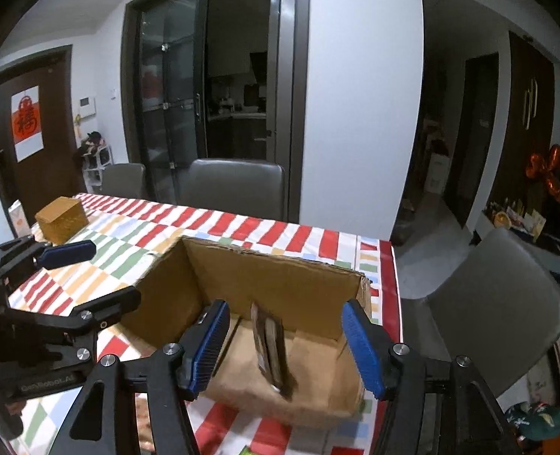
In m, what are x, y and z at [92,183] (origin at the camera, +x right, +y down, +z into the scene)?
(-1.854, -0.463, 1.704)

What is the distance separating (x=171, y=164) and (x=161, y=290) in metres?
1.759

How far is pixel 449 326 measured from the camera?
49.7 cm

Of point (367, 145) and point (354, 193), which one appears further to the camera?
point (354, 193)

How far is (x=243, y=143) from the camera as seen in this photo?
339.3cm

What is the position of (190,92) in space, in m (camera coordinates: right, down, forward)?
(-0.635, -0.966, 1.349)

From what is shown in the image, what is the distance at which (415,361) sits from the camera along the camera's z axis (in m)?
0.063

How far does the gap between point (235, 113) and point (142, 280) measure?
3.591m

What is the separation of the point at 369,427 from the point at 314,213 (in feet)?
4.218

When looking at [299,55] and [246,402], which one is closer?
[246,402]

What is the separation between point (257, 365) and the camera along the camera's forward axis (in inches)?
10.71

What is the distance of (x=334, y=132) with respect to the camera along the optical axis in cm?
113.3

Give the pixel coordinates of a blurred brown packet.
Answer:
[271, 350]

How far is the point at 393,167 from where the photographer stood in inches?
44.06

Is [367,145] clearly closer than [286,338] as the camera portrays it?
No

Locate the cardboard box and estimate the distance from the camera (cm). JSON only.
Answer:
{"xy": [267, 275], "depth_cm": 26.6}

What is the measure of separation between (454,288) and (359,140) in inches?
34.44

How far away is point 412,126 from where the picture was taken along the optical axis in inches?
38.23

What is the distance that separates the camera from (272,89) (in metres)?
1.334
